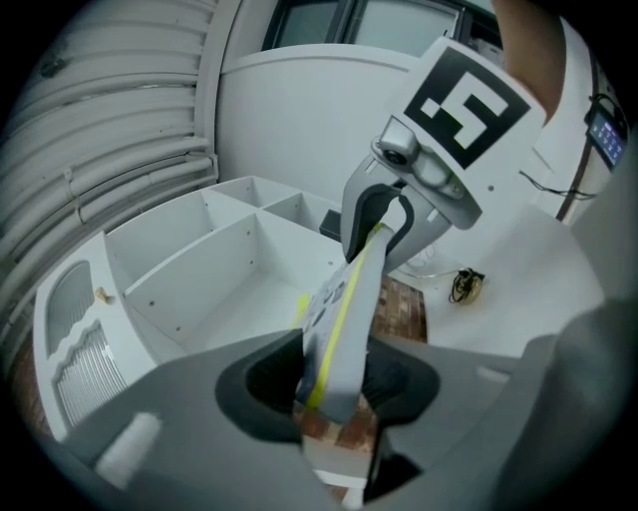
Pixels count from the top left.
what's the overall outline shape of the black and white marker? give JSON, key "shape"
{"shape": "square"}
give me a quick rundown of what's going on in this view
Fisheye view of two gripper ends holding the same light grey item with a yellow stripe, one from above and one from the near side. Behind them is a white cabinet lying open with empty compartments, next to white walls and some pipes. There's also a coiled cable on the right and a patch of brick-patterned floor below.
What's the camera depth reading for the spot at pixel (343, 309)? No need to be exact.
Around 10 cm
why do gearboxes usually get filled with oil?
The oil cuts friction and wear between the gear teeth and helps carry heat away.
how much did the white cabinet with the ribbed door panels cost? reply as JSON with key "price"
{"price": "can't tell from the photo"}
